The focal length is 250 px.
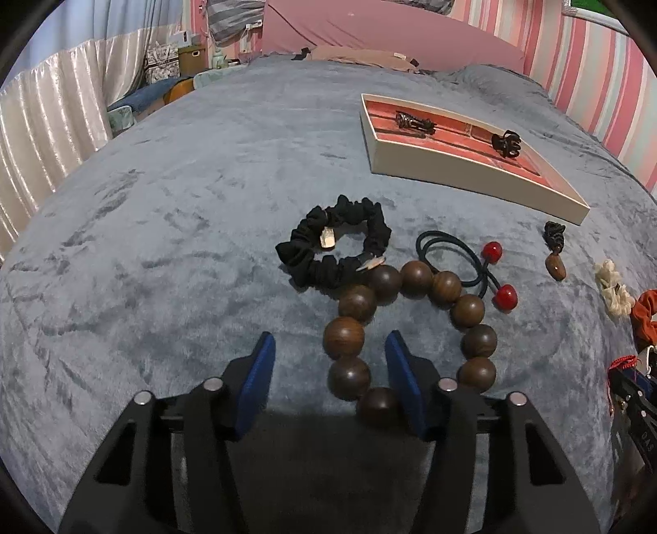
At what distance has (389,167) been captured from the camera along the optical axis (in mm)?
218

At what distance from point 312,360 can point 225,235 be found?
10.3cm

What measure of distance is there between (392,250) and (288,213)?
0.258 ft

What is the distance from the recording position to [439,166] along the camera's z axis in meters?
0.21

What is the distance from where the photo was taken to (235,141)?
26.4 centimetres

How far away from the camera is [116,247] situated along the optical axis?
0.15m

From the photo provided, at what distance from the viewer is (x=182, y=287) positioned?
5.25 inches

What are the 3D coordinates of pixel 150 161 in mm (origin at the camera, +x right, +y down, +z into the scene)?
(-222, -134, 234)

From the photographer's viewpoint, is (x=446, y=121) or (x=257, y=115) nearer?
(x=257, y=115)

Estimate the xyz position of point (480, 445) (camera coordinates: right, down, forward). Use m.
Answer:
(0.075, 0.087, 0.086)

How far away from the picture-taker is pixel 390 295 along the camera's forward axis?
136mm

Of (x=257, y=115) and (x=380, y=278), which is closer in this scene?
(x=380, y=278)

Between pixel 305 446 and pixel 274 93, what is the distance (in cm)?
60.0

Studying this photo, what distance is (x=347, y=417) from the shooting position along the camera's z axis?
0.325 ft

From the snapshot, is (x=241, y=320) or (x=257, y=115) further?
(x=257, y=115)

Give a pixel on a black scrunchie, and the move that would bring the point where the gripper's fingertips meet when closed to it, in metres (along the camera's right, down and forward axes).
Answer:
(341, 247), offset (0.008, -0.049, 0.032)

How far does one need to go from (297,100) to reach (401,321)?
1.497 ft

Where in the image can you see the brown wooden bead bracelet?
[468, 309]

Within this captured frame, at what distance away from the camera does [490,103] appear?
85.4cm
